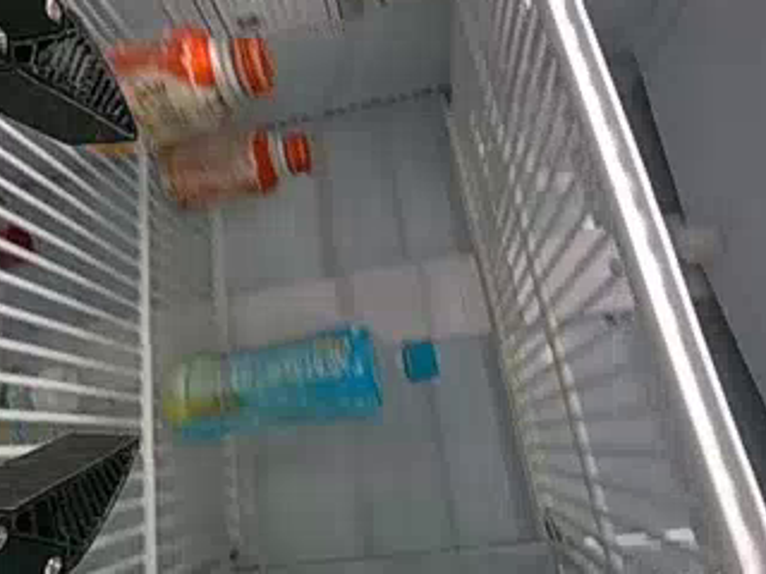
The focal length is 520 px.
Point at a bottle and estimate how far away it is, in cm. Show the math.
Pixel: (221, 166)
Endpoints: (165, 180), (310, 149)
Apparent size = √((310 − 165)² + (180 − 149)²) = 148 px
Physical size ≈ 12.8 cm
Distance from the camera = focal length × physical size ÷ apparent size = 520 × 12.8 ÷ 148 = 45.0 cm
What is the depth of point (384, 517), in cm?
49.0
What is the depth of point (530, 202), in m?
0.317
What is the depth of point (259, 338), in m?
0.551
